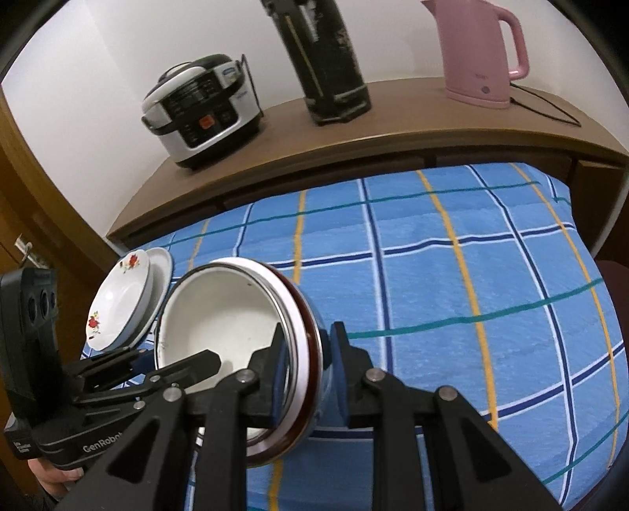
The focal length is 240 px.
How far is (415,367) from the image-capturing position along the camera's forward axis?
0.15 m

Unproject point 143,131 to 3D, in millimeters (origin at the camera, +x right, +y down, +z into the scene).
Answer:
(-542, -454, 558)

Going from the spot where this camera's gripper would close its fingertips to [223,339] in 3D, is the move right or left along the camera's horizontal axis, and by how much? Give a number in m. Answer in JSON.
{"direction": "left", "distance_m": 0.062}

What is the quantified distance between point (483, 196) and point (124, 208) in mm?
790

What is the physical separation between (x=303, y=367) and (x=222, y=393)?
0.131 feet

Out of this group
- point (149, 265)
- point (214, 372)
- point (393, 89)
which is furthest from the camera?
point (393, 89)

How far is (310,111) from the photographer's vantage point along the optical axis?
352mm

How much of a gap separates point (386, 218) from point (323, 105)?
0.733 ft

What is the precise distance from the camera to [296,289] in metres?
0.12

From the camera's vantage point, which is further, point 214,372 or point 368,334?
point 368,334

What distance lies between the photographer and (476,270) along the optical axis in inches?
6.96

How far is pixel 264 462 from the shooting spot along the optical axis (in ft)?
0.29

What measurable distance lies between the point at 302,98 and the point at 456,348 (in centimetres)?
65.7

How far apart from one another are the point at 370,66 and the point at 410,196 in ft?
1.66

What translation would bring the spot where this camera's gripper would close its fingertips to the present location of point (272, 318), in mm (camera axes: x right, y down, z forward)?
(-24, -4, 23)

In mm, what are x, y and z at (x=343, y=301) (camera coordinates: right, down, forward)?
(31, 29, 207)

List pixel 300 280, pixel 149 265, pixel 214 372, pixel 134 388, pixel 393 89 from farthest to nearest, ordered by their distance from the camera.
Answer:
pixel 393 89
pixel 149 265
pixel 300 280
pixel 214 372
pixel 134 388

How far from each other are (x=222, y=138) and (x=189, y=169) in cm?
13.5

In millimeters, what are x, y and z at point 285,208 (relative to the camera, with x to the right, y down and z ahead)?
(-29, -79, 306)

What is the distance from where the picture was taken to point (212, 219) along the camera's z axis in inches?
13.99

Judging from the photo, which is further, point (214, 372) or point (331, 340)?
point (214, 372)

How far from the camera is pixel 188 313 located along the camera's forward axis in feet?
0.50

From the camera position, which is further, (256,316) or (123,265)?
(123,265)

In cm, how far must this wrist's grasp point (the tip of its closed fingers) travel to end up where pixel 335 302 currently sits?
8.4

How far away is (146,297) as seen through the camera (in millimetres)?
265

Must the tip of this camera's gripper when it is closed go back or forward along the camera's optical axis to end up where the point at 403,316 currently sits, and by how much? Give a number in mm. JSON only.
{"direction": "forward", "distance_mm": 52}

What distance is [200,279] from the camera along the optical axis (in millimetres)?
146
